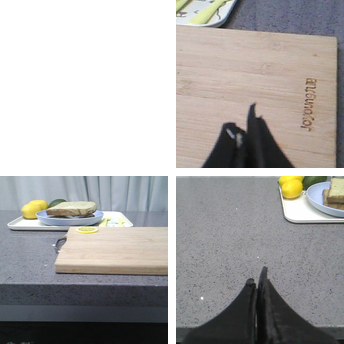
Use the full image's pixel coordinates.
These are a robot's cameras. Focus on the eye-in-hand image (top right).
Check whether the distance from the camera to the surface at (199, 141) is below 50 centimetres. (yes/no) yes
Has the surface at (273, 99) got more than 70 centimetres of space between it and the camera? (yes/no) no
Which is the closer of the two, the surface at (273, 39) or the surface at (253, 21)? the surface at (273, 39)
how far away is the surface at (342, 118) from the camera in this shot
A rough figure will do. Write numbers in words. thirty-three centimetres
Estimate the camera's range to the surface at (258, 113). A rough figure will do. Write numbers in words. thirty-one centimetres
